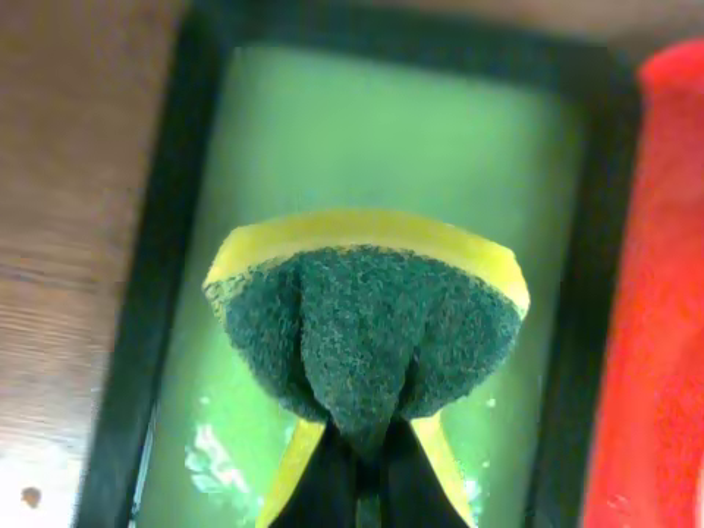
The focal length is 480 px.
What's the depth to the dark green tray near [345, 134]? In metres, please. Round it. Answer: 0.22 metres
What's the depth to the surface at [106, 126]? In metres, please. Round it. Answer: 0.24 metres
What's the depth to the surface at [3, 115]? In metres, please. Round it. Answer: 0.24 metres
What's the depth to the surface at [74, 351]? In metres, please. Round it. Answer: 0.23 metres
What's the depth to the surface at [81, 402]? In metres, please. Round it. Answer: 0.23 metres
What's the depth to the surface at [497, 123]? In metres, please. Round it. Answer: 0.22 metres
